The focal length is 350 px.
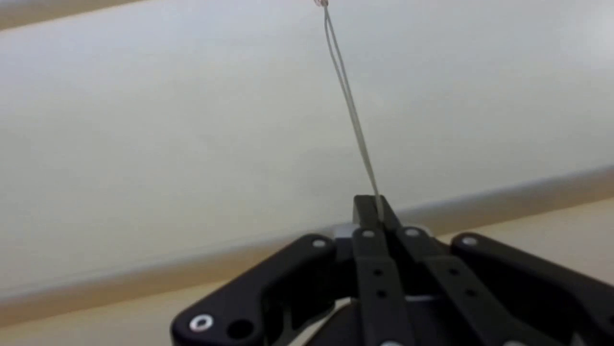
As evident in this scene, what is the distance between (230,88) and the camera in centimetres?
29.0

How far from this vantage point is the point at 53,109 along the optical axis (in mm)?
303

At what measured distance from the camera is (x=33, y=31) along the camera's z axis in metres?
0.337

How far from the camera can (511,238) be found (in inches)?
9.17

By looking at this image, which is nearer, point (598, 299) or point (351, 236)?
point (598, 299)

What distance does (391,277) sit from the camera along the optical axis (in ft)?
0.314

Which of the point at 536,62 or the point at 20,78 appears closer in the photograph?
the point at 536,62

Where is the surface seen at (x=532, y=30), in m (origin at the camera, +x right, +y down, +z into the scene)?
(0.178, -0.114, 0.280)

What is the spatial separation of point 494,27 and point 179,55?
26.4 centimetres

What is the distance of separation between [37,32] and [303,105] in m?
0.274

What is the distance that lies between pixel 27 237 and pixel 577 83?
42.2 cm

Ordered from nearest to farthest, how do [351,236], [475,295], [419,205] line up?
[475,295]
[351,236]
[419,205]

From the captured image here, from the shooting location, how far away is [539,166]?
9.39 inches

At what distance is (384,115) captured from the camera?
266mm

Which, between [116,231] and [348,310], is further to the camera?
[116,231]

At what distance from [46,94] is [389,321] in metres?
0.354

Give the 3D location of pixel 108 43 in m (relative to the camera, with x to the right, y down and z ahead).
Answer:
(-0.184, -0.120, 0.322)

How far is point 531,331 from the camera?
0.243 feet

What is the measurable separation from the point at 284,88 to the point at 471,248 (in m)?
0.206

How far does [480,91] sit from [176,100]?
0.787 ft

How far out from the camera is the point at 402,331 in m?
0.074

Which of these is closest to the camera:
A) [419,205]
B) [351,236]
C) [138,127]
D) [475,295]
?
[475,295]

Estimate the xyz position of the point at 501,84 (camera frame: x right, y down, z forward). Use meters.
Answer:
(0.145, -0.068, 0.265)
